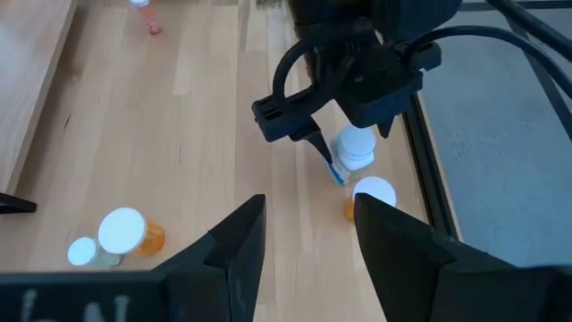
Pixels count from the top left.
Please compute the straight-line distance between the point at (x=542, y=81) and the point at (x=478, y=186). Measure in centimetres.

79 cm

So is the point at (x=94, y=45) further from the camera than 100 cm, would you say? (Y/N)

N

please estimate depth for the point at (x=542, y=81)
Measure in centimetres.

155 cm

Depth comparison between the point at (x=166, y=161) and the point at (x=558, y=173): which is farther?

the point at (x=558, y=173)

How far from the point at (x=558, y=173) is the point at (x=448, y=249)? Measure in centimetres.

178 cm

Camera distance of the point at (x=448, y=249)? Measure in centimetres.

6 cm

